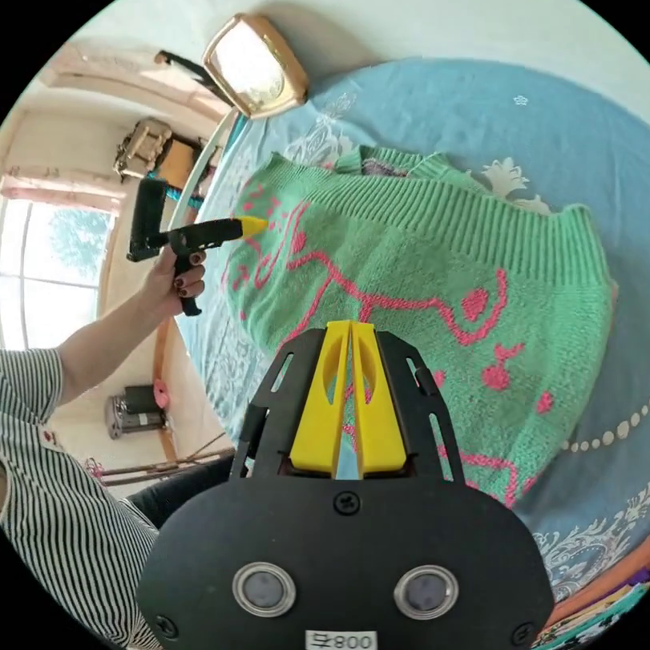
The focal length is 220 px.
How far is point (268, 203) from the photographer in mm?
369

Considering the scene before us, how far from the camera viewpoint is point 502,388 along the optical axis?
0.137 metres

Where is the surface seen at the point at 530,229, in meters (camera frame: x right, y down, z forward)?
(0.178, -0.086, 0.132)

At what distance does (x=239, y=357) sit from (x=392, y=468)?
43.2 cm

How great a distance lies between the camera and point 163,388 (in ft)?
9.243

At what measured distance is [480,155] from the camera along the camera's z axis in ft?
0.573

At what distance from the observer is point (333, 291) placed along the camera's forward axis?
24.9 cm

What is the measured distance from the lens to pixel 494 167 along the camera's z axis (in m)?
0.166

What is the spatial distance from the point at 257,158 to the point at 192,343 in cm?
55.7

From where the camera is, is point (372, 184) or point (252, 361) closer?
point (372, 184)

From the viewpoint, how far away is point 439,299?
7.25 inches

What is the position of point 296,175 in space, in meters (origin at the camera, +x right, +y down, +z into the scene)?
(-0.053, -0.254, 0.334)

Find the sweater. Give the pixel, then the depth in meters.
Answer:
(458, 260), 0.174 meters

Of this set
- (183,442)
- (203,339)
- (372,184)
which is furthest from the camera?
(183,442)

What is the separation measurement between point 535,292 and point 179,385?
3132mm

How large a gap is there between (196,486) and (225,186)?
85.0 cm

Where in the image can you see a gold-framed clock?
(253, 67)

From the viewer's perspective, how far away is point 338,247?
0.831ft

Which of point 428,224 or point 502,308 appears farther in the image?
point 428,224
